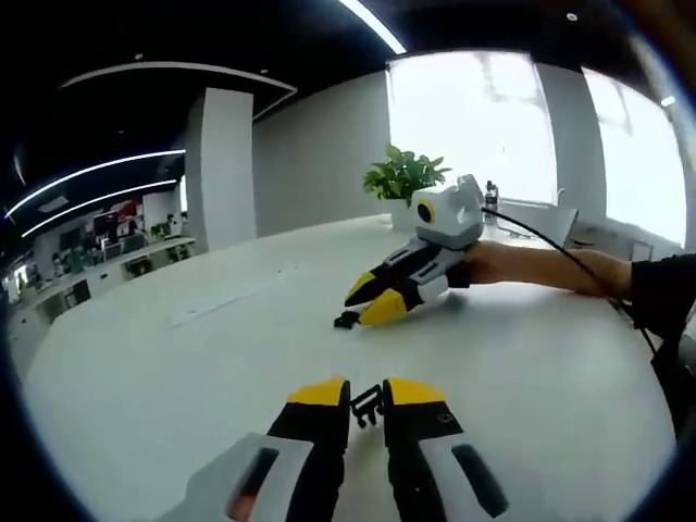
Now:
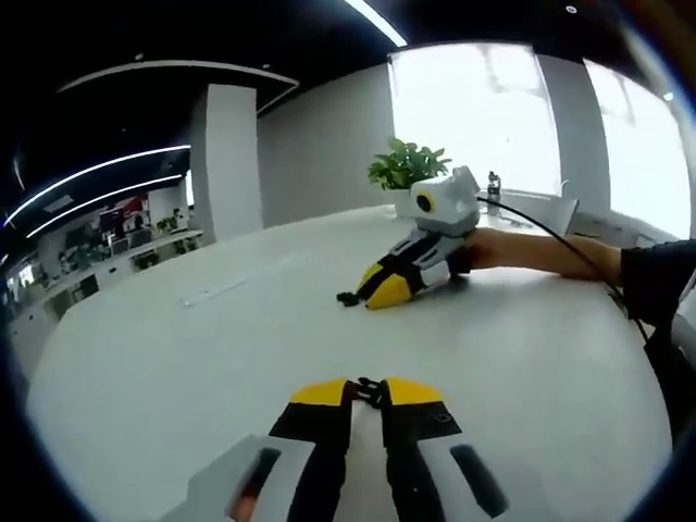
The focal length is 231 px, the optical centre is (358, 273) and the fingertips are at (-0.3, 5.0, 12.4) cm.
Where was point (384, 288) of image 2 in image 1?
[379, 304]
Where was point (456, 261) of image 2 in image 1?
[455, 275]
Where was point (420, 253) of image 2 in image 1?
[418, 267]
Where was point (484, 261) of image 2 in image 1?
[485, 276]
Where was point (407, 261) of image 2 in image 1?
[404, 275]
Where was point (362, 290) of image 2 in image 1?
[353, 299]
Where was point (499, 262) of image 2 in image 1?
[501, 277]
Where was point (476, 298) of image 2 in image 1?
[478, 317]
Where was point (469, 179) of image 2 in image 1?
[473, 189]
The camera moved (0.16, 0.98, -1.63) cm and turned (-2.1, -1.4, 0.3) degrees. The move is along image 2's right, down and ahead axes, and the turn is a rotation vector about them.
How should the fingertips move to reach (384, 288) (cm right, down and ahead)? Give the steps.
In image 1: (379, 304)
Lens distortion: small
Without the rotation = (379, 304) rotated by (2.1, 1.4, -0.3) degrees = (385, 295)
Parallax in y = 295 - 288 = 7 px, too small to triangulate
Depth: about 24.8 cm
Right of the camera = (x - centre x) * depth / focal length = (384 - 358) * 24.8 / 231 = 2.8 cm
Down from the camera = (y - centre y) * depth / focal length = (288 - 273) * 24.8 / 231 = 1.6 cm
Offset = (right, down, depth) - fingertips = (2.8, 1.6, 24.8) - (-0.3, 5.0, 12.4) = (3.1, -3.4, 12.4) cm
Would closing now pinch that exact spot? no
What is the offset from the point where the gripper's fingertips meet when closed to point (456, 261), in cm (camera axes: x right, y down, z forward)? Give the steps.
In image 1: (455, 275)
Lens distortion: small
Without the rotation = (455, 275) rotated by (2.1, 1.4, -0.3) degrees = (462, 266)
Parallax in x = 462 - 456 = 6 px, too small to triangulate
Depth: about 25.4 cm
Right of the camera: about 11.4 cm
Down from the camera: about -1.4 cm
Offset = (right, down, depth) - fingertips = (11.4, -1.4, 25.4) - (-0.3, 5.0, 12.4) = (11.7, -6.4, 13.0) cm
Would closing now pinch that exact spot? no
